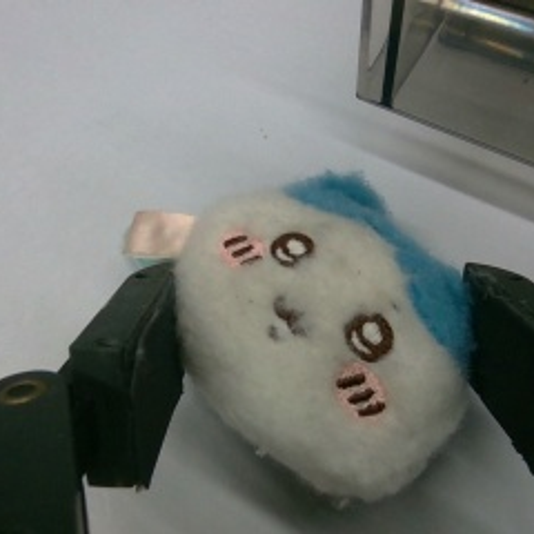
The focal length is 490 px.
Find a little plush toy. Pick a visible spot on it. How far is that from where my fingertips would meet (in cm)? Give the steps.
Where the fingertips would meet: at (317, 294), depth ≈ 11.2 cm
Little plush toy: at (323, 328), depth ≈ 6.9 cm
Ahead = object depth − fingertip depth = 6.9 − 11.2 = -4.3 cm
Right of the fingertips ≈ -0.3 cm
Down from the fingertips ≈ 0.2 cm
Straight-line distance = √(ahead² + right² + down²) = √((-4.3)² + (-0.3)² + 0.2²) = 4.3 cm
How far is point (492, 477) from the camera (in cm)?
10.0
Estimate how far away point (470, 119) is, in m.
0.091
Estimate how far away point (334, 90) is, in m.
0.148
